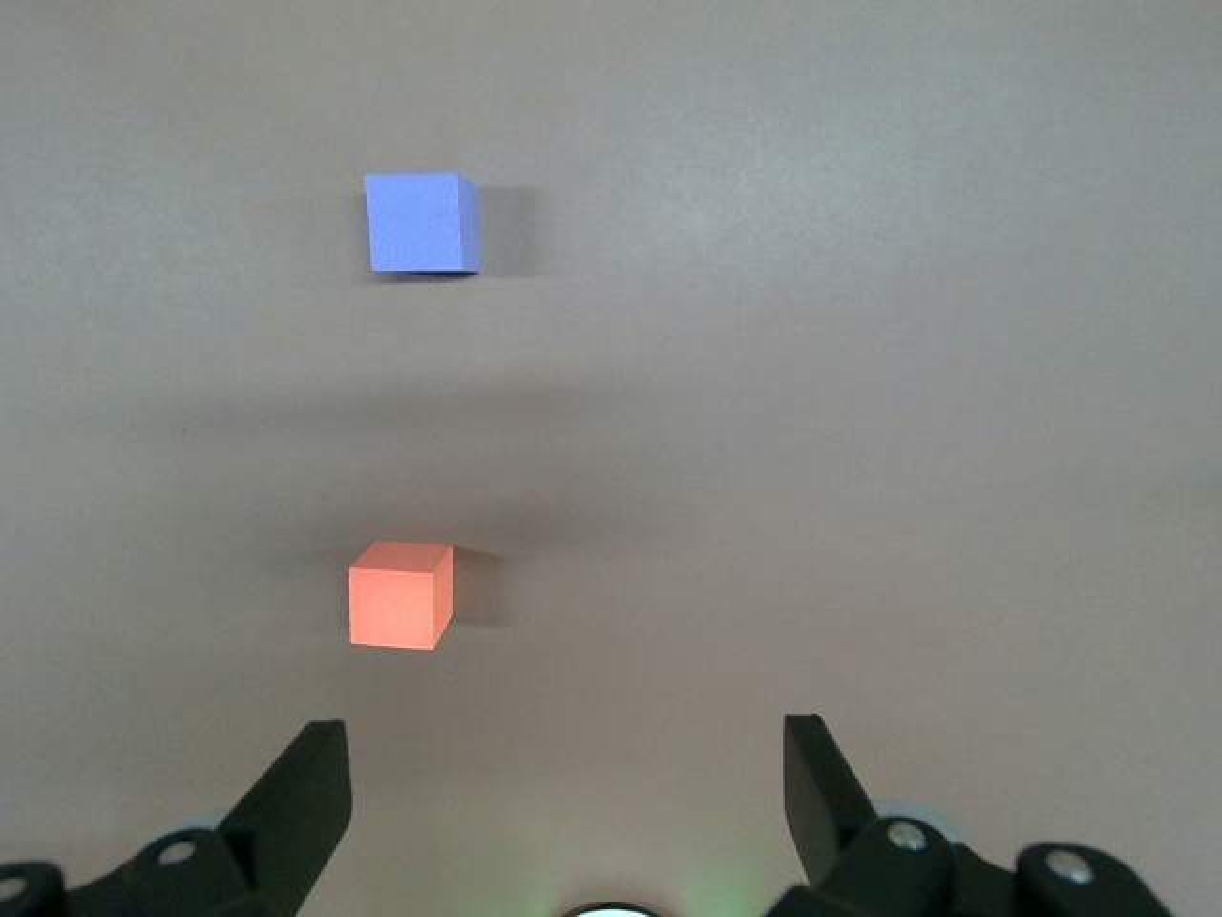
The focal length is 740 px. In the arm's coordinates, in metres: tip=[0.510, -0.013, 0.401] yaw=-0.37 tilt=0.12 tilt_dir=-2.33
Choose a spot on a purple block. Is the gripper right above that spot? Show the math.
Purple block: at (419, 222)
Going straight down, the gripper lands at: (619, 421)
Gap right in the image ≈ -0.124 m
Gap up in the image ≈ 0.140 m
Image right, in the arm's axes = (cos(yaw), sin(yaw)) = (cos(-0.37), sin(-0.37)) = (0.932, -0.362)
Image up, in the arm's axes = (-sin(yaw), cos(yaw)) = (0.362, 0.932)
Move = gap right × image right + gap up × image up = -0.124 × (0.932, -0.362) + 0.140 × (0.362, 0.932) = (-0.065, 0.175) m
Goal = tip + move = (0.510, -0.013) + (-0.065, 0.175) = (0.445, 0.162) m
Distance to move = √((-0.065)² + 0.175²) = 0.187 m
Lined up (within 0.02 m)? 0.187 ≥ 0.02, so no
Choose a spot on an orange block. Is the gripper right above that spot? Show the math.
Orange block: at (400, 593)
Going straight down, the gripper lands at: (619, 421)
Gap right in the image ≈ -0.158 m
Gap up in the image ≈ -0.115 m
Image right, in the arm's axes = (cos(yaw), sin(yaw)) = (cos(-0.37), sin(-0.37)) = (0.932, -0.362)
Image up, in the arm's axes = (-sin(yaw), cos(yaw)) = (0.362, 0.932)
Move = gap right × image right + gap up × image up = -0.158 × (0.932, -0.362) + (-0.115) × (0.362, 0.932) = (-0.189, -0.050) m
Goal = tip + move = (0.510, -0.013) + (-0.189, -0.050) = (0.321, -0.063) m
Distance to move = √((-0.189)² + (-0.050)²) = 0.196 m
Lined up (within 0.02 m)? 0.196 ≥ 0.02, so no
